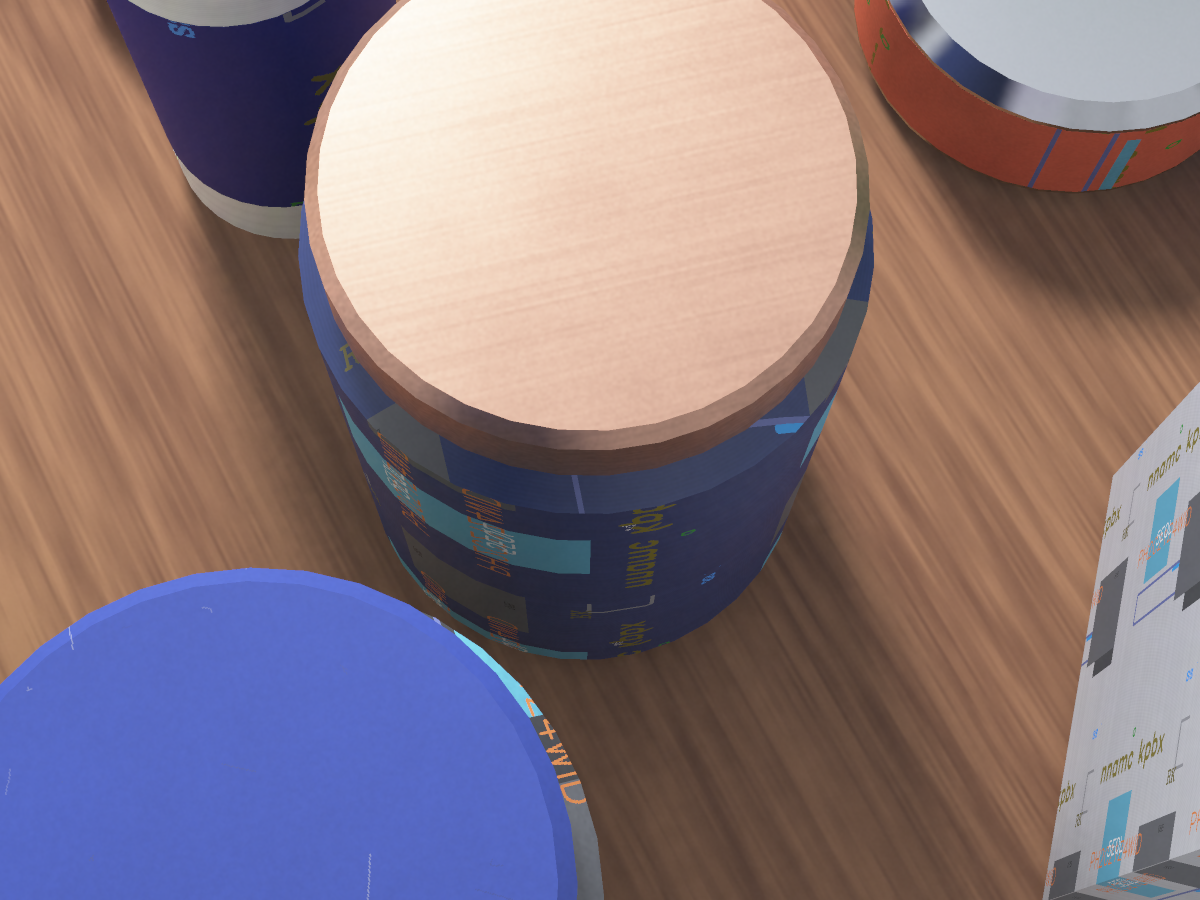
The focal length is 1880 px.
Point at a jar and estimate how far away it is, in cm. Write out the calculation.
Pixel: (585, 300)
Endpoints: (313, 330), (859, 330)
Apparent size = 859 − 313 = 546 px
True size ≈ 7.7 cm
Depth = focal length × true size / apparent size = 1880 × 7.7 / 546 = 26.5 cm
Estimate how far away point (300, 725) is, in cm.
19.9
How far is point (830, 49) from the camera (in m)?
0.40
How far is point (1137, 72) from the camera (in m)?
0.36
